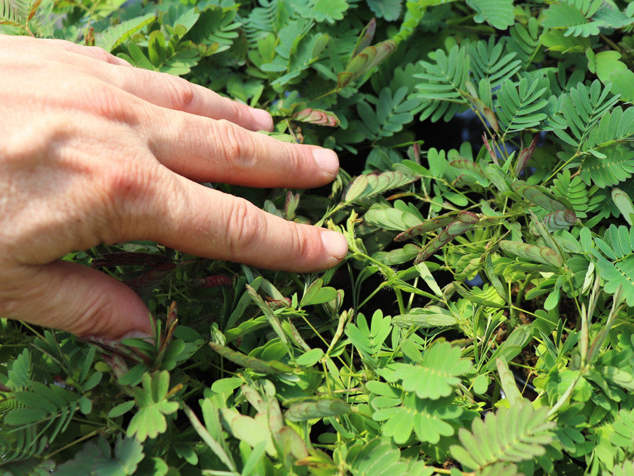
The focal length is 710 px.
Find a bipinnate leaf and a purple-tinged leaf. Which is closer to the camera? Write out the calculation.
Bipinnate leaf: pixel (418, 419), depth: about 24.0 cm
Purple-tinged leaf: pixel (439, 224), depth: about 28.3 cm
Comparison: 24.0 < 28.3
Closer: bipinnate leaf
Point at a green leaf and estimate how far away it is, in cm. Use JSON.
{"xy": [505, 436], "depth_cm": 22.6}
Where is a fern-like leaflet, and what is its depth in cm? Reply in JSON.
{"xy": [444, 84], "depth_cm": 33.2}
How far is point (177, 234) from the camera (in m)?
0.27
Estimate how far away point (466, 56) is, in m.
0.32
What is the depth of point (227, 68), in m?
0.37
